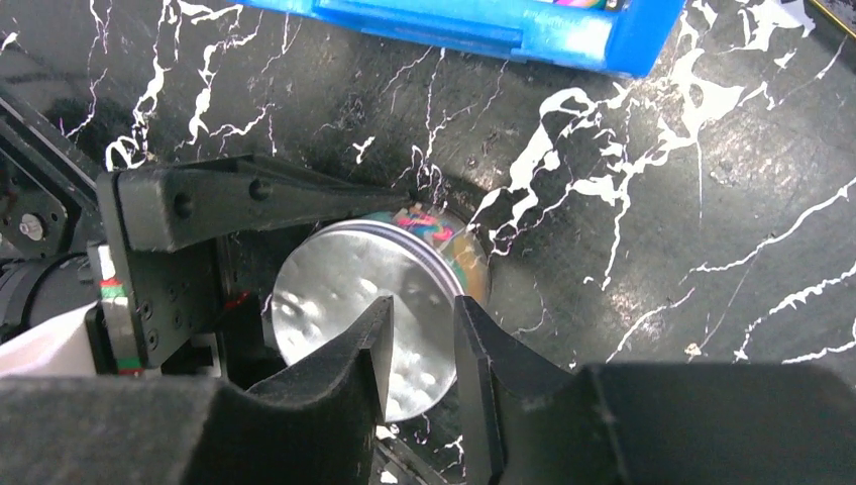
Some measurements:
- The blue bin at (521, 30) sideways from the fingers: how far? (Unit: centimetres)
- Right 3.1 centimetres
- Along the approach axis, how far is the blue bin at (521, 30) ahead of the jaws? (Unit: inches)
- About 2.1 inches
